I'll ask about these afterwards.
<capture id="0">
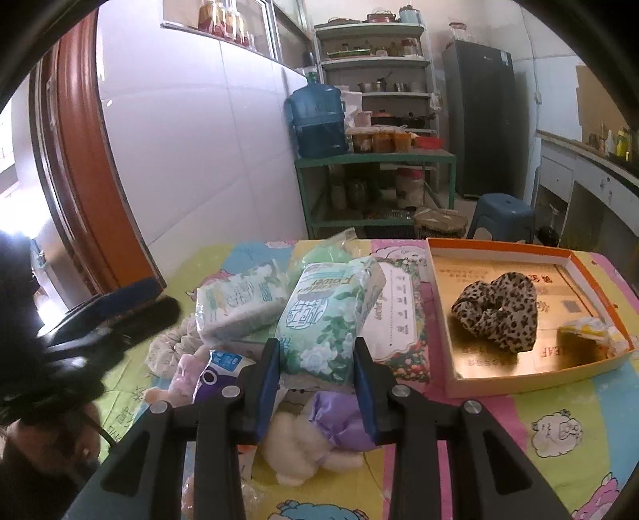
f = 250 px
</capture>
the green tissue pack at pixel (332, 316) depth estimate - 12 cm
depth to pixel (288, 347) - 12 cm
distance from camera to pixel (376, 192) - 184 cm
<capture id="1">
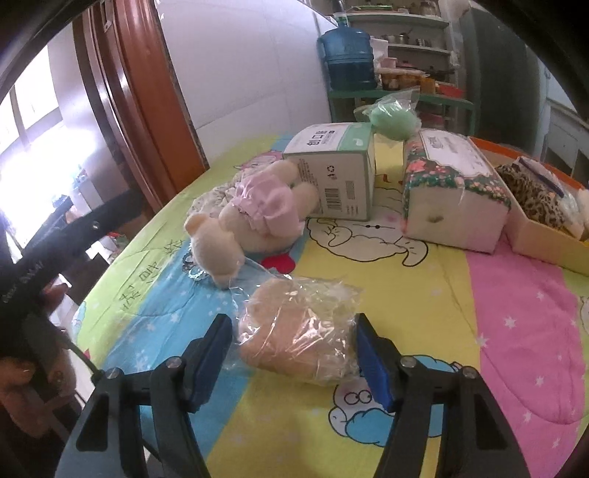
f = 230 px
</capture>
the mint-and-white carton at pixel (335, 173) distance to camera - 16 cm
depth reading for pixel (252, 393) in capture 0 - 8 cm
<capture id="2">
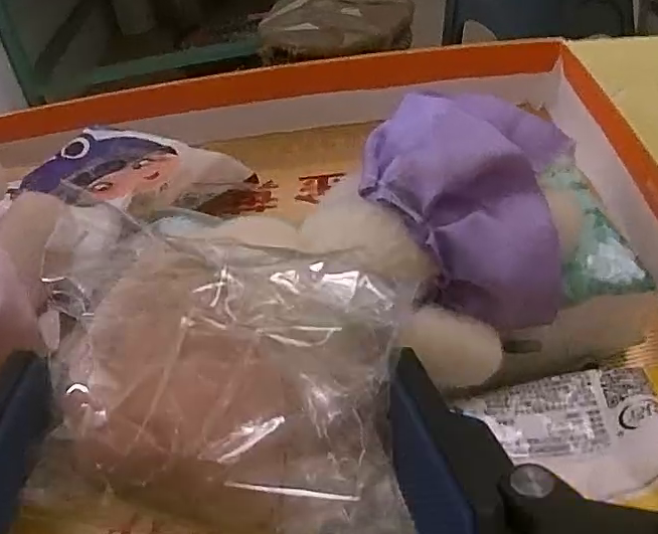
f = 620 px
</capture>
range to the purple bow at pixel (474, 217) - 13 cm
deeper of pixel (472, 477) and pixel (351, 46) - pixel (351, 46)
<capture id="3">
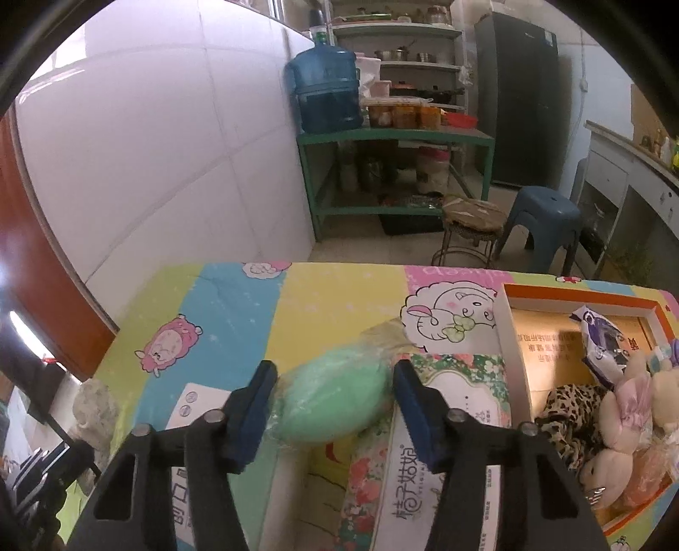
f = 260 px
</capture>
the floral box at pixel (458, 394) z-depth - 11 cm
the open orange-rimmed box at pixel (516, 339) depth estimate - 15 cm
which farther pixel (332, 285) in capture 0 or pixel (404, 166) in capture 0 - pixel (404, 166) in capture 0
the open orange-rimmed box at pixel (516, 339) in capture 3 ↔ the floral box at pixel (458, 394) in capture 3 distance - 8 cm
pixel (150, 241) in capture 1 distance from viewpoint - 24 cm
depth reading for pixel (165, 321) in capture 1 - 15 cm
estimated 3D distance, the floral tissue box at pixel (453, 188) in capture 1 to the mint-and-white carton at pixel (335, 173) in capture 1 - 9 cm
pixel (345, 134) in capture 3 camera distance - 87 cm
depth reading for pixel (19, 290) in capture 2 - 14 cm
